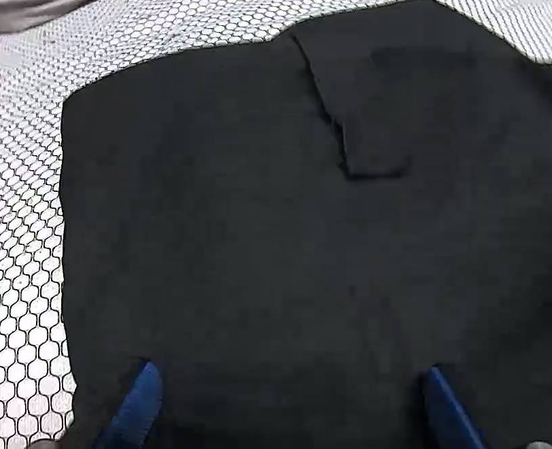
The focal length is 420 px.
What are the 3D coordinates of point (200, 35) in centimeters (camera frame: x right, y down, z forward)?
(-6.6, -16.5, 33.4)

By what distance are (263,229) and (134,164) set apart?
6.8 cm

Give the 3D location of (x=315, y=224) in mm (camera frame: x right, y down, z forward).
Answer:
(14, 0, 148)

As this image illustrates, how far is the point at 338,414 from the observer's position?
0.354 feet

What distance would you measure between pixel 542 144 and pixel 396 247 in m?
0.10

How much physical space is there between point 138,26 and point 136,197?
0.927 ft

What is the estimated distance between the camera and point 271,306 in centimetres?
12.9

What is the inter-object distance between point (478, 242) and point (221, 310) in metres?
0.09

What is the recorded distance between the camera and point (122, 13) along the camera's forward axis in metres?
0.40

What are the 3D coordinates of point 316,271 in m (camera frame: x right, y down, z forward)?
(0.013, 0.015, 0.136)

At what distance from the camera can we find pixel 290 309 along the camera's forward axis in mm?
128

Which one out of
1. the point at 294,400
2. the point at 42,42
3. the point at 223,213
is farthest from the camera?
the point at 42,42

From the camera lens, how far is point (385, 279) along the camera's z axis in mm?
132

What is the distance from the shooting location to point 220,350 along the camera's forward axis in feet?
0.40

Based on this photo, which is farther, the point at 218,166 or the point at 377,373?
the point at 218,166

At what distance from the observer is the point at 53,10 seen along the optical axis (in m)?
0.41

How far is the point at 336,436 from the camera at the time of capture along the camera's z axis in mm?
104

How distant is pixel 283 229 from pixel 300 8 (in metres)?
0.30

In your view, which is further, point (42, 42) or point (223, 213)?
point (42, 42)

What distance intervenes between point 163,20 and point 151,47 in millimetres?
60

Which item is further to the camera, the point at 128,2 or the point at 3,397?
the point at 128,2

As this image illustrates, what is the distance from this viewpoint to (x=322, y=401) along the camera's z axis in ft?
0.36

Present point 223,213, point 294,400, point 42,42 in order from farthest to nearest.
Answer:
point 42,42 → point 223,213 → point 294,400
